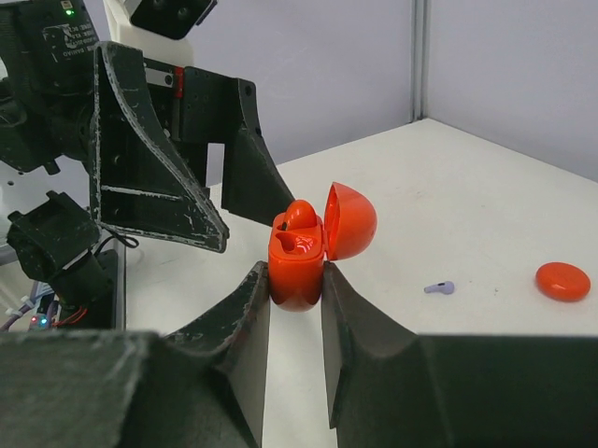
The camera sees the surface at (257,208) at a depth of 26.6 centimetres.
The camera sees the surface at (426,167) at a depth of 66.4 centimetres.
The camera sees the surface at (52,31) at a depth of 23.6 centimetres.
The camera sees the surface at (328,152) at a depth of 78.3 centimetres.
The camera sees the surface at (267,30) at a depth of 70.7 centimetres.
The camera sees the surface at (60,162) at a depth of 69.0 centimetres.
